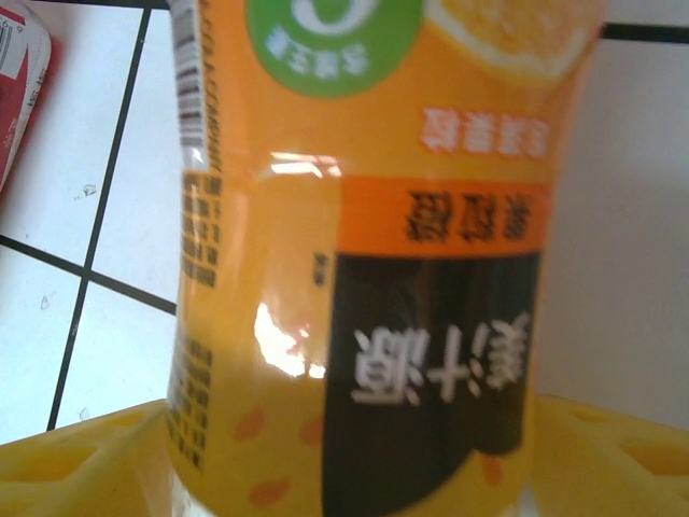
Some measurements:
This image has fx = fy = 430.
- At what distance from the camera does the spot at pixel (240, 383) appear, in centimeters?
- Approx. 5.0 cm.
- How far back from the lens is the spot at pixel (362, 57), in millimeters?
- Approx. 38 mm.
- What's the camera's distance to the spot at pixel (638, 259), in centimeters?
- Approx. 9.5 cm.
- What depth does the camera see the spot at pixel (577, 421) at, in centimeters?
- Approx. 7.5 cm.
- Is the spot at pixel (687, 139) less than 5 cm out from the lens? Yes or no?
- No.
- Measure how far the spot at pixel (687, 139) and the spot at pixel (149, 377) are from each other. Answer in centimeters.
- Approx. 16.4 cm.
